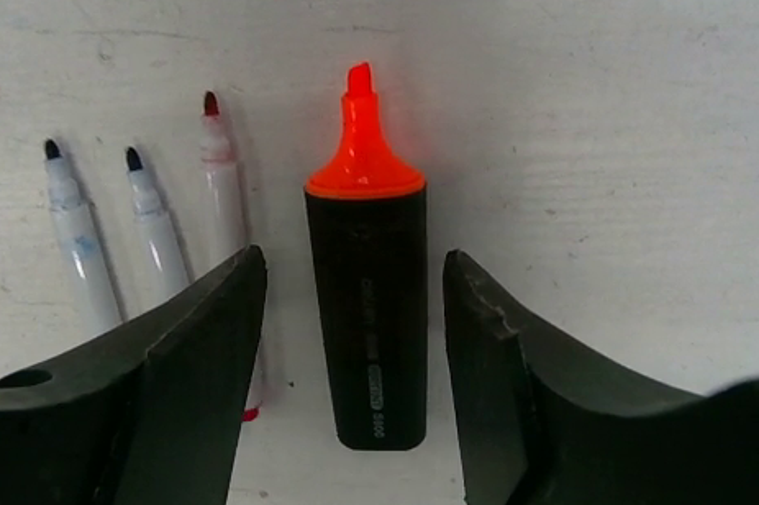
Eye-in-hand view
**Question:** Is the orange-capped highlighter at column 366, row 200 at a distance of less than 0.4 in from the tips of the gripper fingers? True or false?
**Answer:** false

